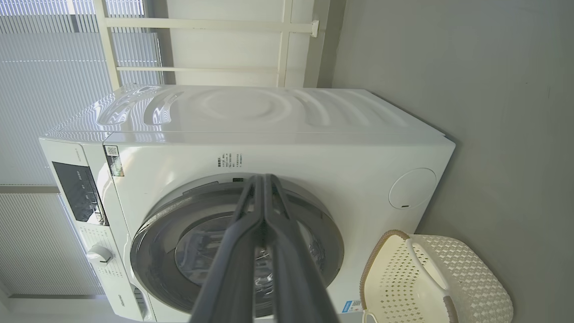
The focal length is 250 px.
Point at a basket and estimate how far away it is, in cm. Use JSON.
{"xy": [435, 261], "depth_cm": 39.2}
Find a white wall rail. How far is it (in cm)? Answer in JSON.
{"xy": [286, 27], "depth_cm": 88.7}
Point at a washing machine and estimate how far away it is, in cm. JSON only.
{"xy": [156, 155], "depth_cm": 41.5}
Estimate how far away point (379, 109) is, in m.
0.558
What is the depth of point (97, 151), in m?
0.411
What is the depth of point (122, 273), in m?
0.564
